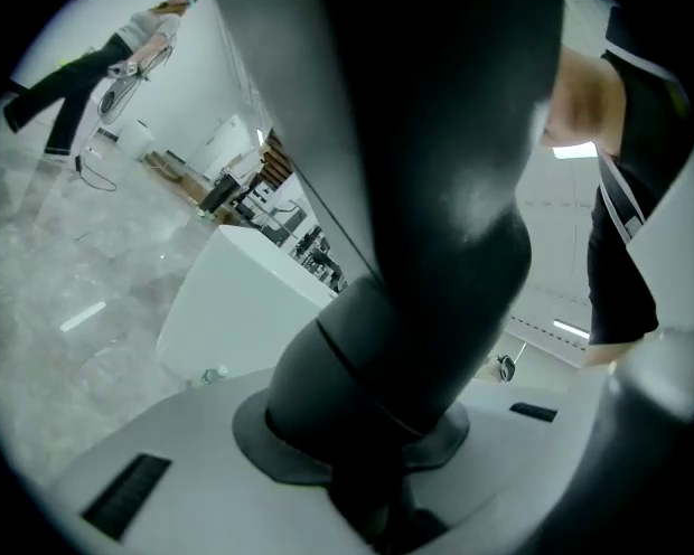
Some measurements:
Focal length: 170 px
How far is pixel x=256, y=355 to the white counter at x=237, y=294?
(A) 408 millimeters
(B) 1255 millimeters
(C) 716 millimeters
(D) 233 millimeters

(D)

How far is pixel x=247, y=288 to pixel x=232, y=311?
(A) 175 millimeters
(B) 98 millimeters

(B)

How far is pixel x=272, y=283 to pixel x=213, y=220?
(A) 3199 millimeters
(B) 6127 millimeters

(A)

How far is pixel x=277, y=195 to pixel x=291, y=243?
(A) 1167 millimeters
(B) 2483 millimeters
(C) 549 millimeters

(A)

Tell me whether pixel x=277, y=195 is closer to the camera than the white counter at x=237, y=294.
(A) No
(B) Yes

(A)

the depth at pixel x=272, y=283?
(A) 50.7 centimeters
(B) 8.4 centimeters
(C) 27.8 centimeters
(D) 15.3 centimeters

(A)

